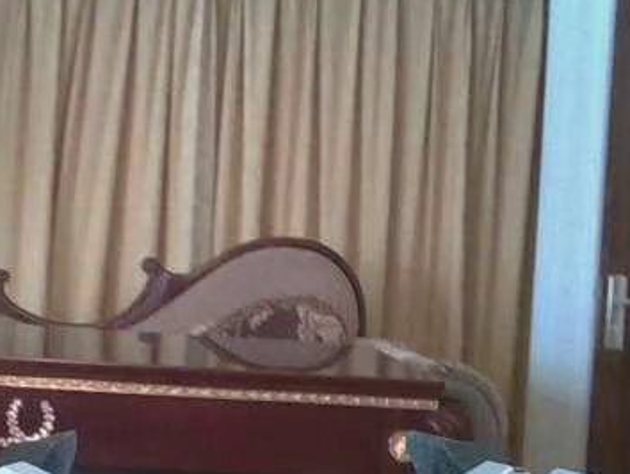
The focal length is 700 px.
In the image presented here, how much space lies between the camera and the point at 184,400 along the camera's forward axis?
965mm

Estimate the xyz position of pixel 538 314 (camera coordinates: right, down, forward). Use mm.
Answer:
(866, 311, 2882)

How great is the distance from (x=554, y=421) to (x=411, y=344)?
738 mm

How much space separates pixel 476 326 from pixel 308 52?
58.29 inches

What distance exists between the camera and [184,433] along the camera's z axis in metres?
0.965

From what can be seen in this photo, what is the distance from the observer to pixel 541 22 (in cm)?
348.9

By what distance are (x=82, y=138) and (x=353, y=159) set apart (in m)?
1.233

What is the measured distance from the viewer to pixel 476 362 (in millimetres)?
3307

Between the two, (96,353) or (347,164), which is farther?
(347,164)

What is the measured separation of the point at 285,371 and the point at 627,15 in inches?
79.80

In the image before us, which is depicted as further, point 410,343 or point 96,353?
point 410,343

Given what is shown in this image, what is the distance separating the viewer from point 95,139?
3.047m

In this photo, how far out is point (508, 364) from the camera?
132.77 inches

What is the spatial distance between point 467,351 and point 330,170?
103.5 cm

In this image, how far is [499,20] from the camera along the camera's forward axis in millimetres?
3456

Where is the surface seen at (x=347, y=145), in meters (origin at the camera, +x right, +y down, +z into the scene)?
(0.140, -0.415, 3.280)

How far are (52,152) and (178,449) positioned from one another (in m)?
2.344

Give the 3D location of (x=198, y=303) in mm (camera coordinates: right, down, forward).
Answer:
(-429, 246, 2523)

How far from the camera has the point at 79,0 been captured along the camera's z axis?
120.49 inches

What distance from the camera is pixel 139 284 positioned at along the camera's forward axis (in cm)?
302.3
